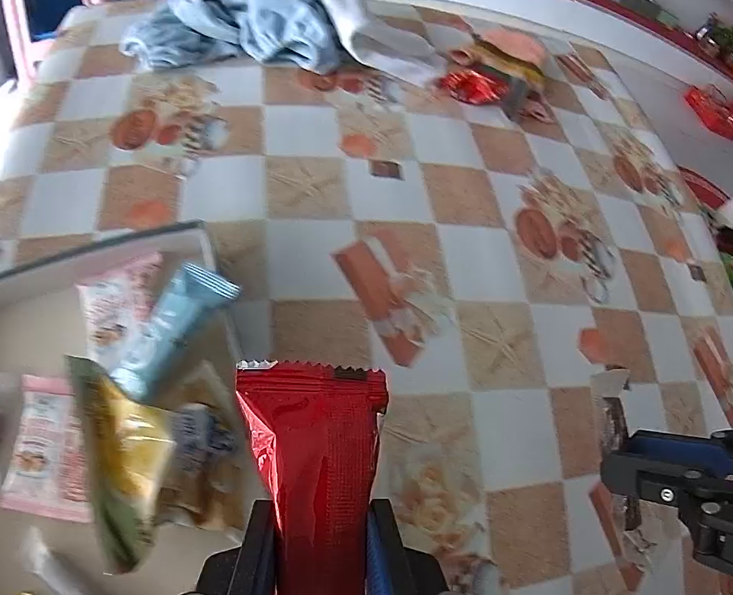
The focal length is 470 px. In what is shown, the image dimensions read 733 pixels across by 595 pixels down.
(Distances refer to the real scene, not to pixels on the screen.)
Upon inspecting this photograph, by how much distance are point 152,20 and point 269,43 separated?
120 millimetres

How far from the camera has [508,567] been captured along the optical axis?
0.25 m

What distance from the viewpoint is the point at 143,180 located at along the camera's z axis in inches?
12.62

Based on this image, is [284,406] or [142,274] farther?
[142,274]

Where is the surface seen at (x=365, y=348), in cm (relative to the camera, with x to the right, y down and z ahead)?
(-0.1, 3.2, 29.3)

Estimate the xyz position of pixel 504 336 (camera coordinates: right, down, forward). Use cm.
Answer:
(9.8, 2.4, 32.2)

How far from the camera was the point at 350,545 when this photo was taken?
0.09 metres

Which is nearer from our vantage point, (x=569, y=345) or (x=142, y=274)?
(x=142, y=274)

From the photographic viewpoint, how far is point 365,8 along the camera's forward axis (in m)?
0.39

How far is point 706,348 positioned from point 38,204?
1.964 ft

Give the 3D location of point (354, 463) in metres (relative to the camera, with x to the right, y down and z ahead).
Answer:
(-0.002, 0.036, 0.097)

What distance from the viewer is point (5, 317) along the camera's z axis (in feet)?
0.79

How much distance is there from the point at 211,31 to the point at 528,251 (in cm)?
34.3

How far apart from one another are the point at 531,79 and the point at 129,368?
494 millimetres

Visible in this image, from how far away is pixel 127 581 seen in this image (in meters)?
0.19

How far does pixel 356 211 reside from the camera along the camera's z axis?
0.34 meters

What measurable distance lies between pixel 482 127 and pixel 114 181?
0.33 meters

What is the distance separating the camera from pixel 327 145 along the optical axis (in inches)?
14.61

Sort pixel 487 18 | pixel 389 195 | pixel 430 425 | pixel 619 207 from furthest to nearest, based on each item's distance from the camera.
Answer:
pixel 487 18, pixel 619 207, pixel 389 195, pixel 430 425

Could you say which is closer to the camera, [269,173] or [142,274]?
[142,274]

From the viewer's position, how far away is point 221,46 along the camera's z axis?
1.298 ft

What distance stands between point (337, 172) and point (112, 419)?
24.8cm

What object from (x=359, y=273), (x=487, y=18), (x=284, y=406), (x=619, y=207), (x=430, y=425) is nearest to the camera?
(x=284, y=406)
